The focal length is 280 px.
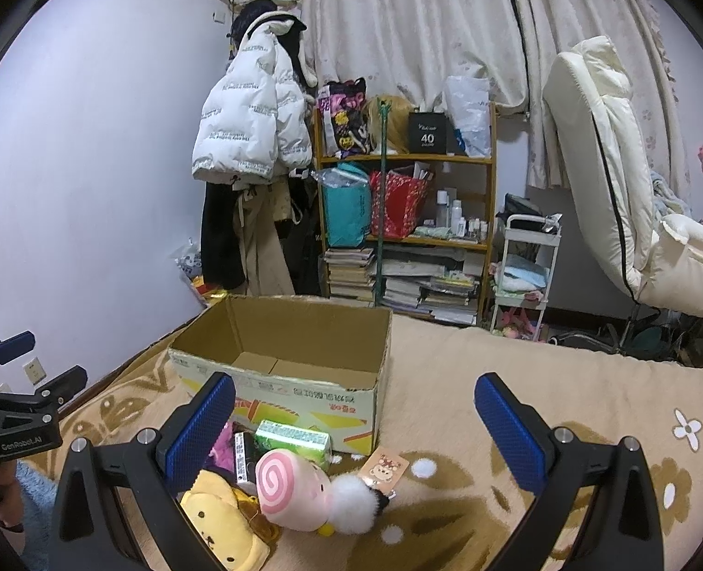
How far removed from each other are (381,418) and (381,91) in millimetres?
1249

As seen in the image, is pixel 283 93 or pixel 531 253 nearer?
pixel 283 93

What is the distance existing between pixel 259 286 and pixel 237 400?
1.016 m

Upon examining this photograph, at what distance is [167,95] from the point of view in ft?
2.852

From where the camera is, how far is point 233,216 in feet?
3.491

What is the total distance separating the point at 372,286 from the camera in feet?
3.913

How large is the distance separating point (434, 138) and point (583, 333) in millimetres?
1127

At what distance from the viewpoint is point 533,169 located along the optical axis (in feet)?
3.046

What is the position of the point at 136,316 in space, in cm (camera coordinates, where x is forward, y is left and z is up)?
(98.6, 94.6, -13.1)

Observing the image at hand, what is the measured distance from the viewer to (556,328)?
1139 mm

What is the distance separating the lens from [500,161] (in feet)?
3.447

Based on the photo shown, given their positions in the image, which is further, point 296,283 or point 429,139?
point 296,283

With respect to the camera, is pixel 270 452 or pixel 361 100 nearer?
pixel 270 452

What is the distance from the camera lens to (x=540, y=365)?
1.251ft

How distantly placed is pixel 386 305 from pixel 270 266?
20.79 inches

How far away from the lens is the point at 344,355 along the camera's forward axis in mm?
393

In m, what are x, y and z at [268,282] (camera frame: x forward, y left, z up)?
(1.238, 0.371, 0.015)

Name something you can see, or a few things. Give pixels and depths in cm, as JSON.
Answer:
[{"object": "swirl plush", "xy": [294, 491], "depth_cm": 18.4}, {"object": "cardboard box", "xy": [283, 356], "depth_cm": 42.2}]
